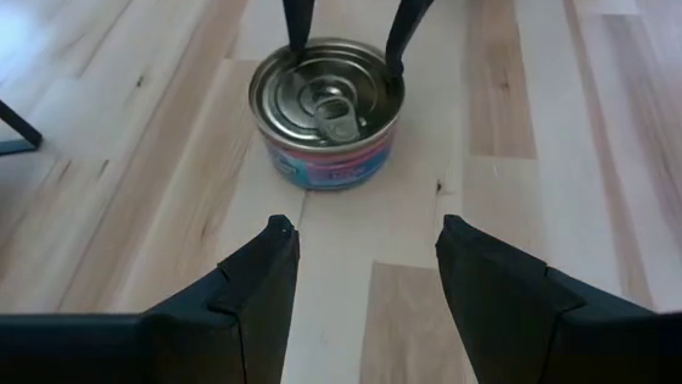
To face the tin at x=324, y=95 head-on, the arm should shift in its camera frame up.
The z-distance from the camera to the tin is 223 mm.
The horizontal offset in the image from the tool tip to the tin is 14 mm to the left.
